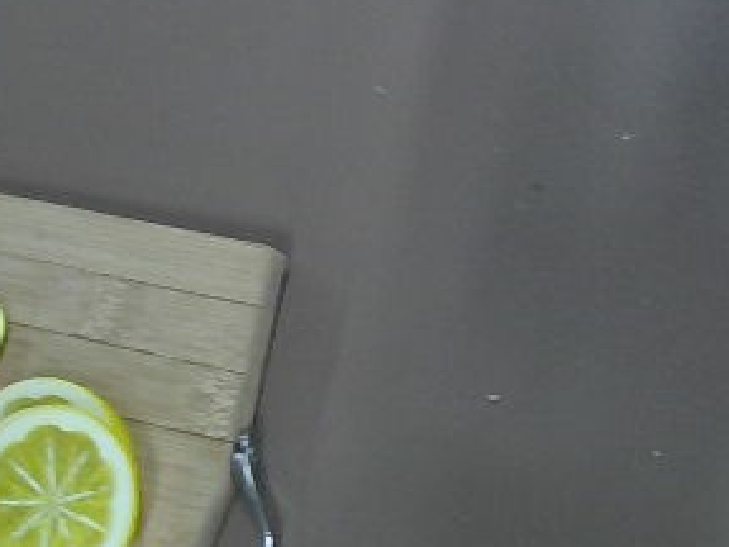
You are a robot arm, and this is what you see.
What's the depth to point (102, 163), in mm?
Roughly 428 millimeters from the viewpoint.

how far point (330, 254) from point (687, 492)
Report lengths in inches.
Best guess: 5.6 inches.

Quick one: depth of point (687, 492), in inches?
The depth is 14.0 inches.

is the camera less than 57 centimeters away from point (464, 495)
Yes.

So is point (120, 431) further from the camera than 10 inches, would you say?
Yes.

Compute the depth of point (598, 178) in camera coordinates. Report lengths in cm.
I'd estimate 38.0 centimeters.

